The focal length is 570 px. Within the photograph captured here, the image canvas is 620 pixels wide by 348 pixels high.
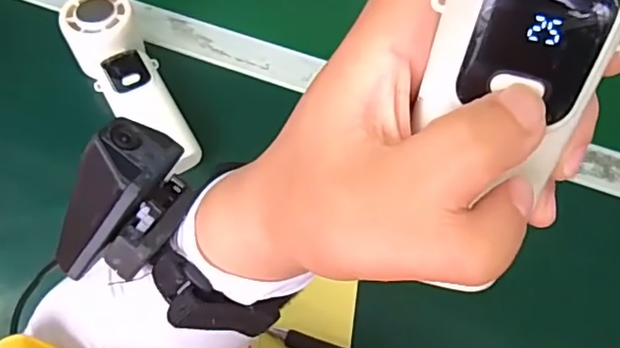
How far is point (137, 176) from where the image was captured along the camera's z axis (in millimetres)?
204

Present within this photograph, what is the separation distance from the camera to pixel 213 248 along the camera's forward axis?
21.3cm

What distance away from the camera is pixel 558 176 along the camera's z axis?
6.44 inches

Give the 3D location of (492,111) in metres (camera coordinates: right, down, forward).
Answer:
(0.042, -0.015, 0.129)

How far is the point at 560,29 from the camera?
0.423 feet

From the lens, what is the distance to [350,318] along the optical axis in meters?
0.377

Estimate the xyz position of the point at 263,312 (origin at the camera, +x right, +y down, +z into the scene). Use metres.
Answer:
(-0.018, 0.053, 0.229)

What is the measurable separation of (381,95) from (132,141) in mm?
105

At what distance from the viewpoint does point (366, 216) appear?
138 millimetres

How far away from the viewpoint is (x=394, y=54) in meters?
0.147

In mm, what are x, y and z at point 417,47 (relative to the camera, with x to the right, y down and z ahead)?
(29, -34, 148)

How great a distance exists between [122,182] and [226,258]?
46 mm

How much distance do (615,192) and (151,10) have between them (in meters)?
0.419

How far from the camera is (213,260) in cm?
21.3

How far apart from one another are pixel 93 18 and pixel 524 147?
40.0 centimetres

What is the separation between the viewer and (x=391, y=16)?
0.150m

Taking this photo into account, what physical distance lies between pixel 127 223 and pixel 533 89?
147 mm

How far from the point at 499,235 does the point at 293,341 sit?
25.7 centimetres
